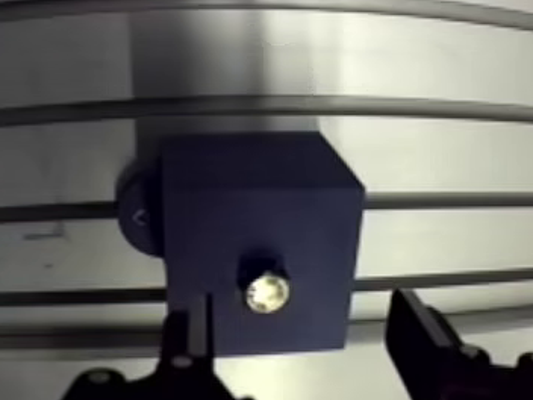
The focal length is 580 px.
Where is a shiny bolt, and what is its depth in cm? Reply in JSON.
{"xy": [267, 293], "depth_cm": 21.2}
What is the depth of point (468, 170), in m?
0.281
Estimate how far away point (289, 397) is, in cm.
33.5
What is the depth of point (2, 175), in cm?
26.8
